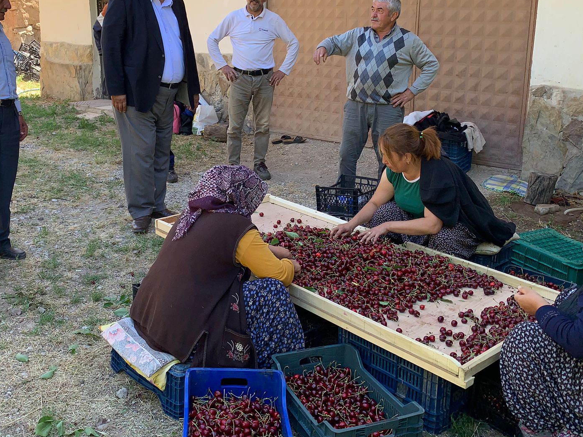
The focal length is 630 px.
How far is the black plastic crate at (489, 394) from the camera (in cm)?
281.8
